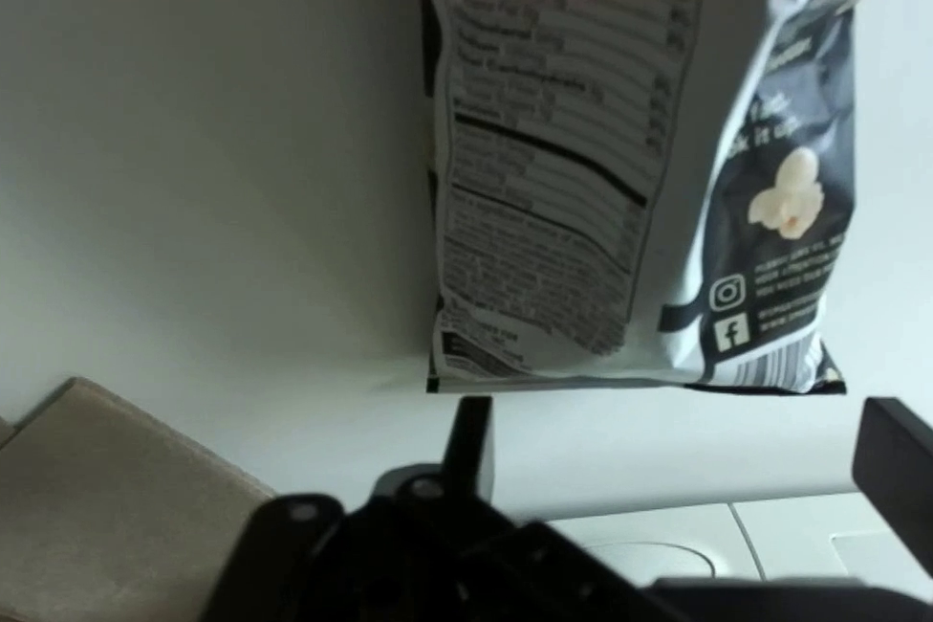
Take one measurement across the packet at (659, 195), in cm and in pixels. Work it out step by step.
Actual span ≈ 9.6 cm
Edges: (434, 194), (855, 197)
Span in pixels = sqrt((855 - 434)^2 + (197 - 194)^2) = 421 px
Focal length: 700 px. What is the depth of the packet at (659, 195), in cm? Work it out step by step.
Distance from the camera = focal length * actual span / span in pixels = 700 * 9.6 / 421 = 16.0 cm
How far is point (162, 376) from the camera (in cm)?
21.0
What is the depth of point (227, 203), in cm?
18.2
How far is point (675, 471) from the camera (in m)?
0.274
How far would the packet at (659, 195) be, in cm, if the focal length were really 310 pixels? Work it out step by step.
Distance from the camera = focal length * actual span / span in pixels = 310 * 9.6 / 421 = 7.1 cm
